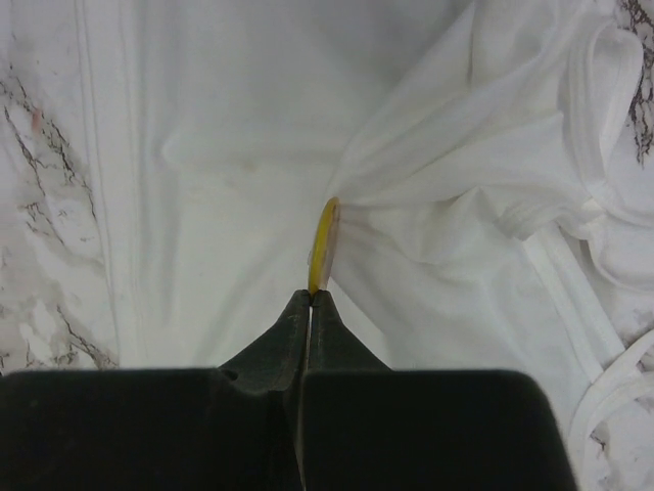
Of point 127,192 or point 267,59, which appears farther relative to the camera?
point 127,192

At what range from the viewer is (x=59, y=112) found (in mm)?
205

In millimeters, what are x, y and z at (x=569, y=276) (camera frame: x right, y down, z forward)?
(115, 14, 191)

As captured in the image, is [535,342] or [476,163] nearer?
[476,163]

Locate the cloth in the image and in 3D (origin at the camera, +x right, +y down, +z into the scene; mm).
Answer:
(205, 153), at (-61, -46, 199)

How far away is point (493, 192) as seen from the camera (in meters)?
0.176

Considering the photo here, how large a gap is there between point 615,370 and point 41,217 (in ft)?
1.042

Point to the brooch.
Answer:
(325,247)

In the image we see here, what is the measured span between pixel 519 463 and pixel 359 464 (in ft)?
0.039

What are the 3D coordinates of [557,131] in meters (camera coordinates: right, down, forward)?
(0.097, -0.049, 0.169)

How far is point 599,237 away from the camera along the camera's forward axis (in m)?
0.182

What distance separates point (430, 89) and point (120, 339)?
21.8cm

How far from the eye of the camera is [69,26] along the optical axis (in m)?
0.193

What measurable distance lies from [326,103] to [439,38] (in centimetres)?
5.6

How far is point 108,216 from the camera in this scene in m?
0.216

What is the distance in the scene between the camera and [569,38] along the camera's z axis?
0.160 metres

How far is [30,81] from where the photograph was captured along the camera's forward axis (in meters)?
0.203

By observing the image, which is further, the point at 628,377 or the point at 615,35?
the point at 628,377

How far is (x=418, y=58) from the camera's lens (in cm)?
17.5
